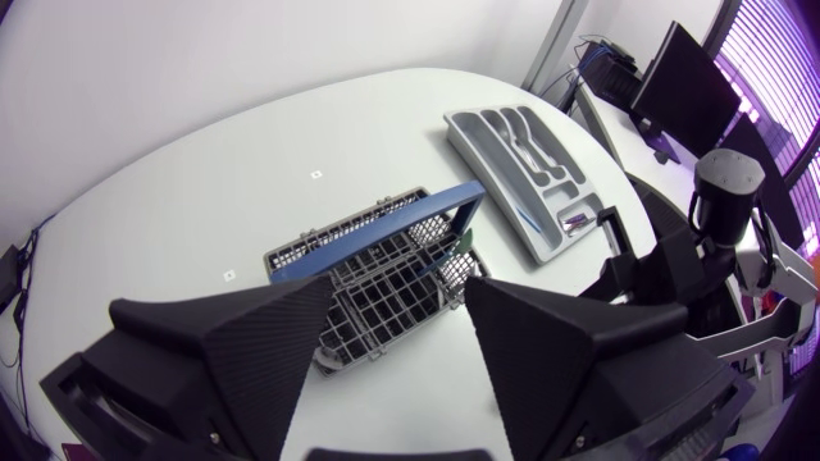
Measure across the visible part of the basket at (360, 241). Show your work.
Real size ≈ 14.6 cm
Edge pixels: (364, 210), (423, 323)
Size in pixels = √((423 - 364)² + (323 - 210)²) = 127 px
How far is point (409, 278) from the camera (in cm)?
30.9
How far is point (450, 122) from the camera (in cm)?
56.7
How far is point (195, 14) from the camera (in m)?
0.34
